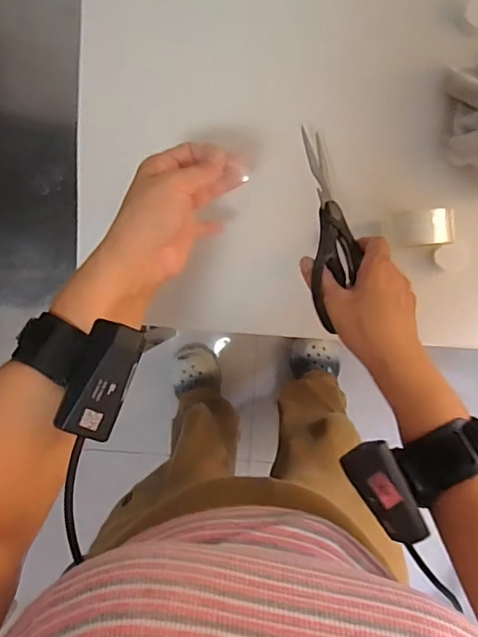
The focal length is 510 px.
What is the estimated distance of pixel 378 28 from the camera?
55.5 centimetres

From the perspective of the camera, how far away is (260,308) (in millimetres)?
546

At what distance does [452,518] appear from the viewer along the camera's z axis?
0.332 meters

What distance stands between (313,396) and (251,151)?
2.184ft

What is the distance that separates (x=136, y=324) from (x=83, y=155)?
9.12 inches

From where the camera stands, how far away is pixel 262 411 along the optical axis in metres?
1.293

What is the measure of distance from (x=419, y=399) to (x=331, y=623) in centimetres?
16.2

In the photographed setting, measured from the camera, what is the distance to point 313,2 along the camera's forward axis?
564mm

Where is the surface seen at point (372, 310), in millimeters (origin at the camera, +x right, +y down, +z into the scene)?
(97, -5, 372)

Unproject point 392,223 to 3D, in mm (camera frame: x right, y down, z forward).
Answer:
(141, -86, 471)

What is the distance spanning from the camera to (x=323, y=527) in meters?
0.365

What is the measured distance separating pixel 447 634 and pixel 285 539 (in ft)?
0.424

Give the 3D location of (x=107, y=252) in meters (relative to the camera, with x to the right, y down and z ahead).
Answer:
(-0.086, -0.042, 0.339)

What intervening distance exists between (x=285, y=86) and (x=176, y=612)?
51.7 cm

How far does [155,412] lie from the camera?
117.7 cm

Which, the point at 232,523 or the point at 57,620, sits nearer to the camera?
the point at 57,620

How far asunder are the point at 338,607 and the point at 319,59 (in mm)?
541

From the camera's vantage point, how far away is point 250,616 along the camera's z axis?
228 millimetres

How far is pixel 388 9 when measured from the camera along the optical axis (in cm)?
54.9
